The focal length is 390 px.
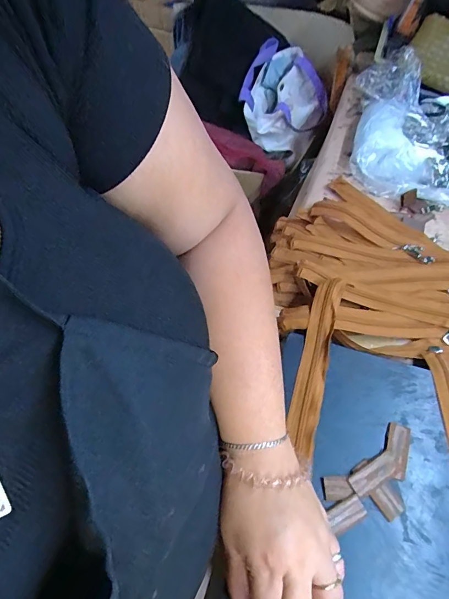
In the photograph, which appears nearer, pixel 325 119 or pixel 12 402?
pixel 12 402

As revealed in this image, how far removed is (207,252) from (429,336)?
0.955 feet

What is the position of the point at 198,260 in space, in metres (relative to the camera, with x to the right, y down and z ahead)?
(-0.021, -0.030, 0.306)

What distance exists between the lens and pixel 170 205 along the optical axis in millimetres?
265

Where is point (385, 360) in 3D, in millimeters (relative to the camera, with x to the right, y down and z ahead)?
(171, 65, 415)

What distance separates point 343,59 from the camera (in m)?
0.731

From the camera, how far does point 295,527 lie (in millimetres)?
286

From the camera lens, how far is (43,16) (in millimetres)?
171

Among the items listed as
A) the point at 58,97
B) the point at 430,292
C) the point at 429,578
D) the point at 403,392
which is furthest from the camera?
the point at 430,292

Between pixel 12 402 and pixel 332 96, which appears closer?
pixel 12 402

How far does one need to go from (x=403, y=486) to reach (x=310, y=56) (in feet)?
2.689

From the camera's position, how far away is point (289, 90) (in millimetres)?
799

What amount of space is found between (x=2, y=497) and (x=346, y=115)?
0.697 metres

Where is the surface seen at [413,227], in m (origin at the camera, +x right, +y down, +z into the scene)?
(0.262, -0.099, 0.539)

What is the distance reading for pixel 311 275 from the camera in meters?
0.452

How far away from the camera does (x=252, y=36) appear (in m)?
0.892

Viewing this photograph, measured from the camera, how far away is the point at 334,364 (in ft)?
1.359

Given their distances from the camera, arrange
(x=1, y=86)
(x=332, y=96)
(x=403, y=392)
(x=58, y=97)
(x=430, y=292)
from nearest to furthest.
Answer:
(x=1, y=86) → (x=58, y=97) → (x=403, y=392) → (x=430, y=292) → (x=332, y=96)

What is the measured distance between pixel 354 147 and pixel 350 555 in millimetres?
531

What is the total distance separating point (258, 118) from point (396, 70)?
29.6 centimetres

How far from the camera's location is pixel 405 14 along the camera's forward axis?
71.3 centimetres

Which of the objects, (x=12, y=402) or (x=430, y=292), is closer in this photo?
(x=12, y=402)

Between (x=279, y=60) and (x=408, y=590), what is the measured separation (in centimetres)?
88.3
